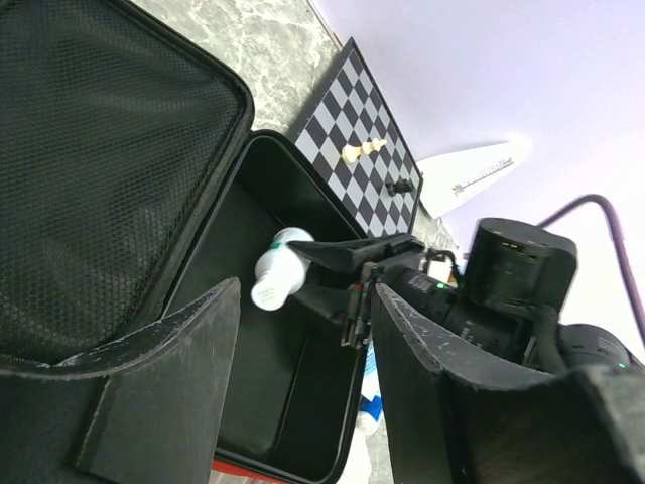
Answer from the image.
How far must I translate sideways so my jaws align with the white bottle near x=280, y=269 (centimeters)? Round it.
Should be 3 cm left.
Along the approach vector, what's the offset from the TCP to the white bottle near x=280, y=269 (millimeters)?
124 mm in the pointing direction.
